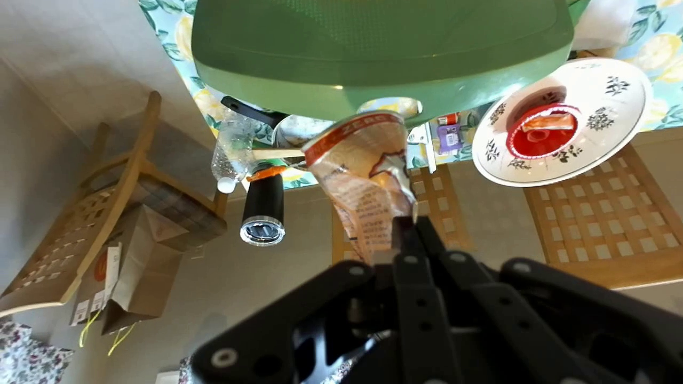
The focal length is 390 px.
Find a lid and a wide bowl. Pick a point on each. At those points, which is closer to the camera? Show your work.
Lid: at (379, 58), depth ~ 23.7 cm
Wide bowl: at (622, 99), depth ~ 76.9 cm
Depths: 23.7 < 76.9
Closer: lid
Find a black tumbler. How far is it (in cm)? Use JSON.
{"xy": [263, 202], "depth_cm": 84.5}
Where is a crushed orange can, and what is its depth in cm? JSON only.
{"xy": [368, 181], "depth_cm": 16.7}
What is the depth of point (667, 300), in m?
1.091
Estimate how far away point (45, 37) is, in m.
1.459
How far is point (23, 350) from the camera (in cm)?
134.1
